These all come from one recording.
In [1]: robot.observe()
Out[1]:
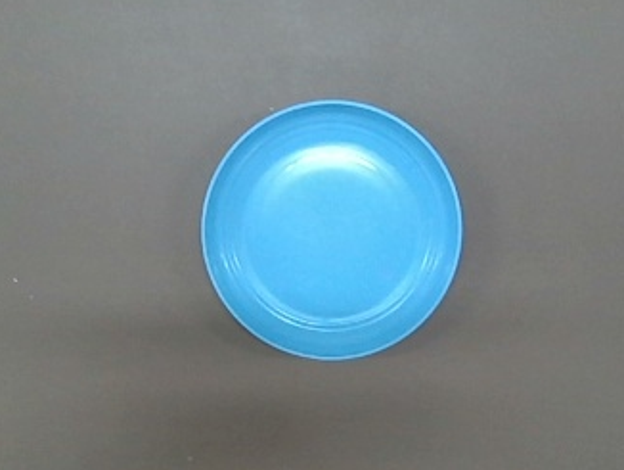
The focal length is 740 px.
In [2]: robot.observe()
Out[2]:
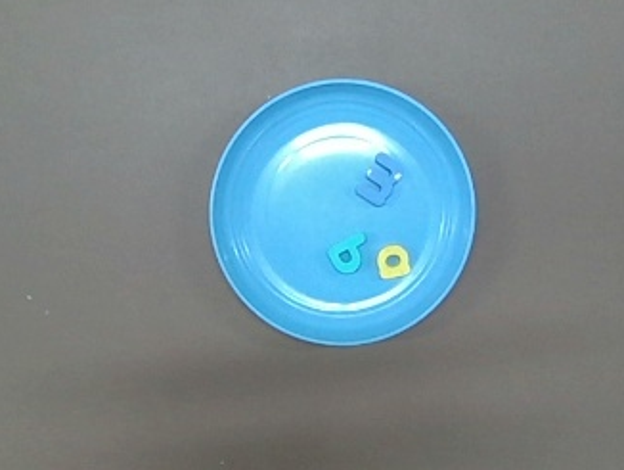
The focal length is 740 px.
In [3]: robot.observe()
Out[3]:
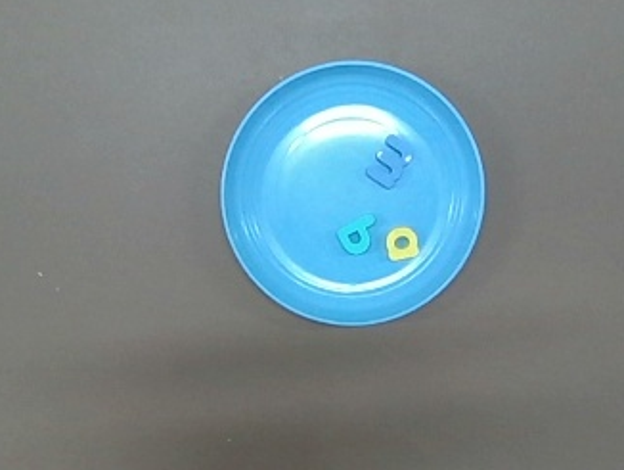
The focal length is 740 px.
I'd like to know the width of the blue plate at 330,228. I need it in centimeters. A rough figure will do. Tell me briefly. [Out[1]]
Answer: That'd be about 20 cm.
